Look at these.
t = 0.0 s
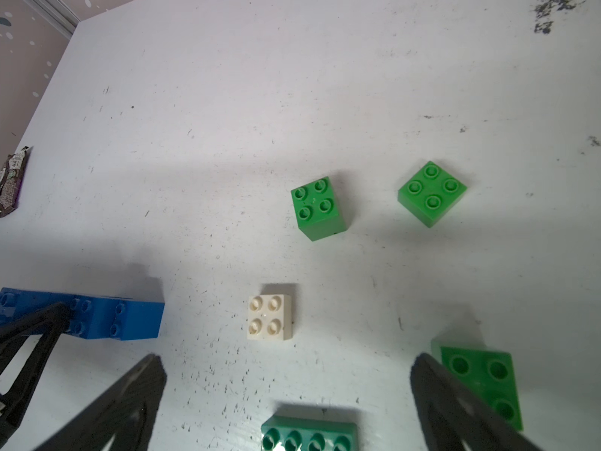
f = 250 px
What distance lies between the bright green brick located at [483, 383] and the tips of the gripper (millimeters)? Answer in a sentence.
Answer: The distance from the fingertips to the bright green brick located at [483, 383] is 105 mm.
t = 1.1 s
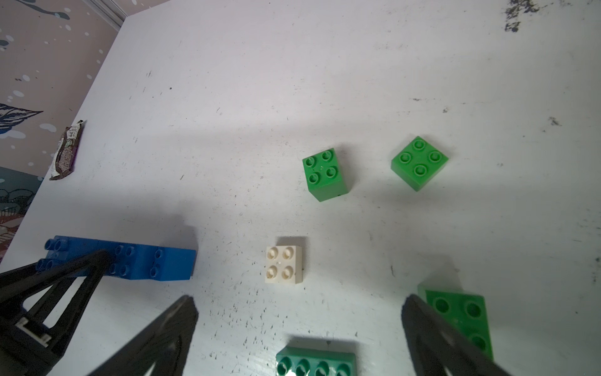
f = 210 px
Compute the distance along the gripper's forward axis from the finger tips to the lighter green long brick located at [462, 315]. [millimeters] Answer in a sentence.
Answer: The gripper's remaining advance to be level with the lighter green long brick located at [462, 315] is 21 mm.
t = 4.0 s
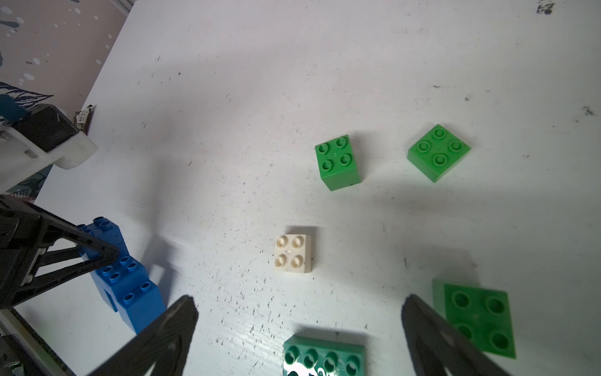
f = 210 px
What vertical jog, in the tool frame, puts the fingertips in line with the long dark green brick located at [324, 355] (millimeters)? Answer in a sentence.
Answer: In the tool frame, the up-or-down offset from the tool line to the long dark green brick located at [324, 355] is 96 mm down.
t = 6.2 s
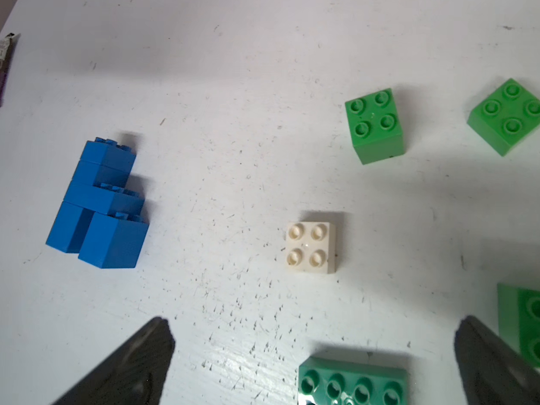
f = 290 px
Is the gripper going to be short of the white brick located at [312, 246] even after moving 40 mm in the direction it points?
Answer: yep
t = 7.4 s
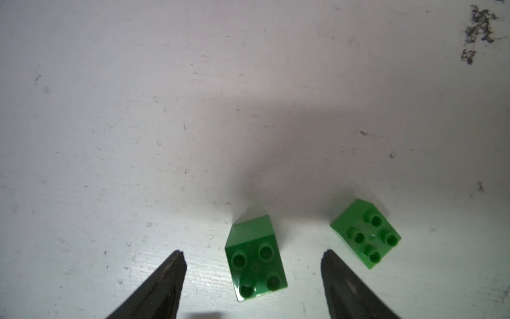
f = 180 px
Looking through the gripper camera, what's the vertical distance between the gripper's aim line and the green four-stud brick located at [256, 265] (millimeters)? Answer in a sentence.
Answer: On the wrist cam picture, the green four-stud brick located at [256, 265] is away from where the fingers aim, vertically, by 15 mm down.
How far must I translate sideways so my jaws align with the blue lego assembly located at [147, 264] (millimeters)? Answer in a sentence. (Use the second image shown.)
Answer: Measured left/right from the fingertips, the blue lego assembly located at [147, 264] sits 159 mm to the left.
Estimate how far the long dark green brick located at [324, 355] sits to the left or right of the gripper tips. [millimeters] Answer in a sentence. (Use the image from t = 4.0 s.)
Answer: The arm's lateral step to align the jaws with the long dark green brick located at [324, 355] is 19 mm to the right.
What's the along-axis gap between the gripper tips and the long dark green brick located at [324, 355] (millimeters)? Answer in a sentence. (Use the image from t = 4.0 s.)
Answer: Counting only the direction the gripper points, the long dark green brick located at [324, 355] is ahead of the jaw tips by 29 mm.
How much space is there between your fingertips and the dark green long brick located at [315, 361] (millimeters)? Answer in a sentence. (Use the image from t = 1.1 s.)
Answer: From the end effector fingertips to the dark green long brick located at [315, 361] it is 109 mm.
